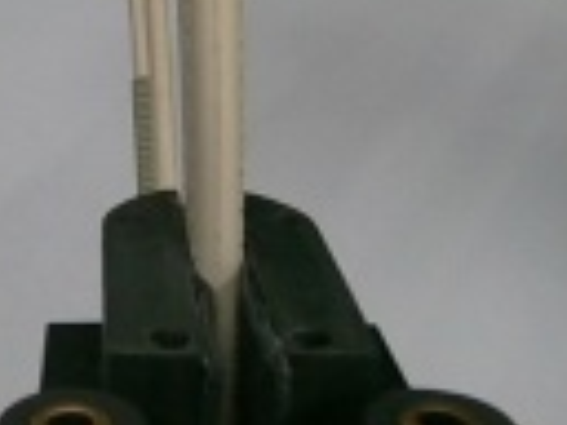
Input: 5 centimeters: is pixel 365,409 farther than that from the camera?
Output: Yes.
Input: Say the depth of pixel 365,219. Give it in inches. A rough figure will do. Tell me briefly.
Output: The range from the camera to pixel 365,219 is 15 inches.
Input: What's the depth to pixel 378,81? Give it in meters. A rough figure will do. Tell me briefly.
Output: In camera coordinates, pixel 378,81 has a depth of 0.45 meters.
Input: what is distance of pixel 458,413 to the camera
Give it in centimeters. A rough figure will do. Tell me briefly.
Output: From where the picture was taken, pixel 458,413 is about 8 centimeters away.
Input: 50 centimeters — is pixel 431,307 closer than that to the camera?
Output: Yes.
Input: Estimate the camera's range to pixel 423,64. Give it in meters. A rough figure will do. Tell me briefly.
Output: Pixel 423,64 lies at roughly 0.47 meters from the camera.
